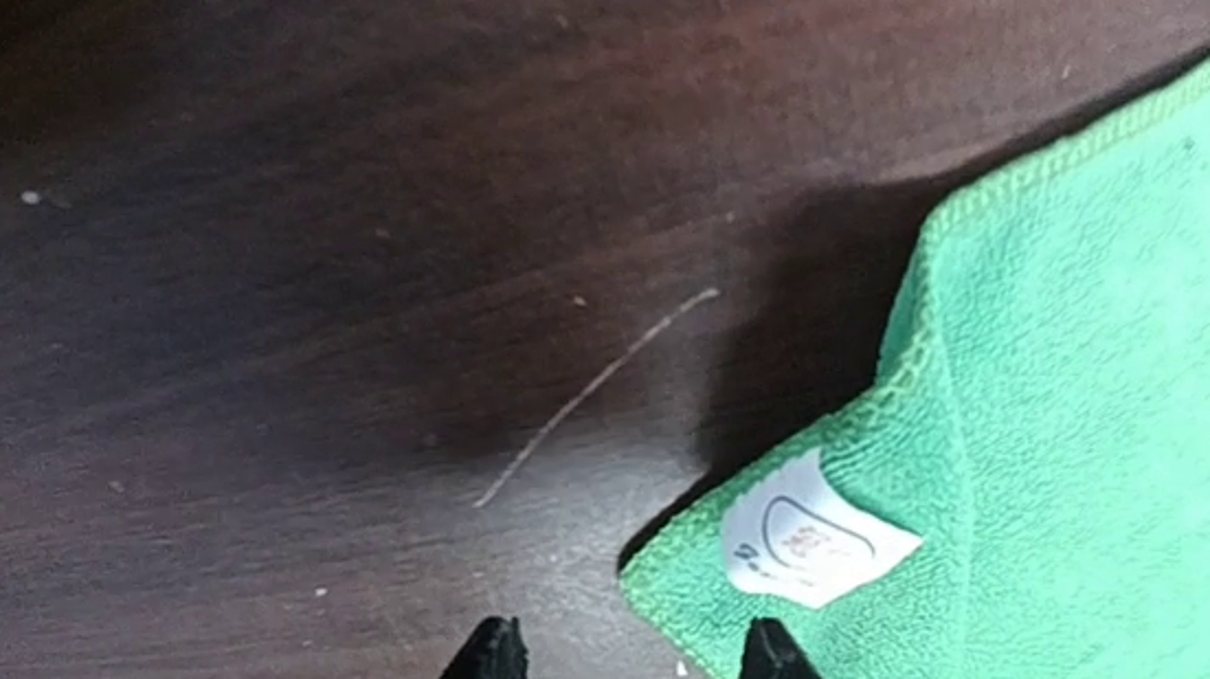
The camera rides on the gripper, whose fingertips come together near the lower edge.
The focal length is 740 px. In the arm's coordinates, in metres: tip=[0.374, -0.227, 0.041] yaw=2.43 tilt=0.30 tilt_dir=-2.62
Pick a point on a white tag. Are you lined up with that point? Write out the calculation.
White tag: pixel (796, 541)
Spot straight below the gripper: (611, 545)
Error right in the image ≈ 0.028 m
Error up in the image ≈ 0.008 m
Image right, in the arm's axes = (cos(yaw), sin(yaw)) = (cos(2.43), sin(2.43)) = (-0.757, 0.653)
Image up, in the arm's axes = (-sin(yaw), cos(yaw)) = (-0.653, -0.757)
Move = error right × image right + error up × image up = 0.028 × (-0.757, 0.653) + 0.008 × (-0.653, -0.757) = (-0.026, 0.012) m
New position = tip + move = (0.374, -0.227) + (-0.026, 0.012) = (0.348, -0.215) m
Distance to move = √((-0.026)² + 0.012²) = 0.029 m
Lined up (within 0.02 m)? 0.029 ≥ 0.02, so no
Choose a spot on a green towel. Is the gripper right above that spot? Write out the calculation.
Green towel: pixel (1079, 420)
Spot straight below the gripper: (611, 545)
Error right in the image ≈ 0.095 m
Error up in the image ≈ 0.017 m
Image right, in the arm's axes = (cos(yaw), sin(yaw)) = (cos(2.43), sin(2.43)) = (-0.757, 0.653)
Image up, in the arm's axes = (-sin(yaw), cos(yaw)) = (-0.653, -0.757)
Move = error right × image right + error up × image up = 0.095 × (-0.757, 0.653) + 0.017 × (-0.653, -0.757) = (-0.083, 0.049) m
New position = tip + move = (0.374, -0.227) + (-0.083, 0.049) = (0.291, -0.178) m
Distance to move = √((-0.083)² + 0.049²) = 0.096 m
Lined up (within 0.02 m)? 0.096 ≥ 0.02, so no
